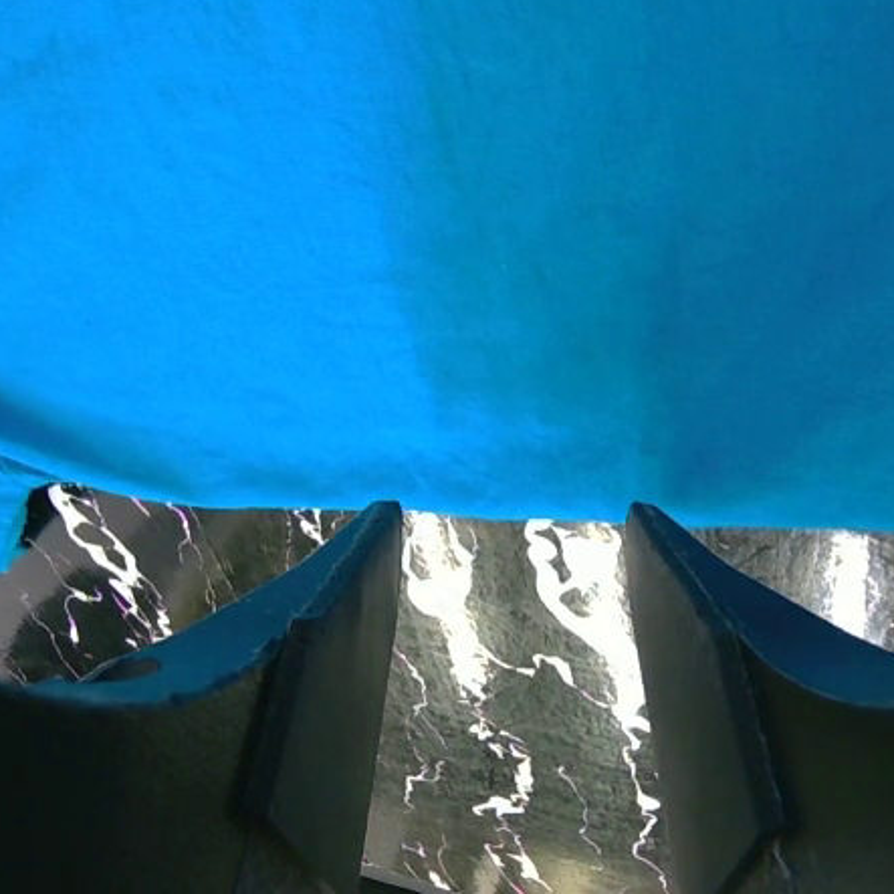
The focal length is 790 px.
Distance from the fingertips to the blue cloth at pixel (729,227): 2.6 inches.
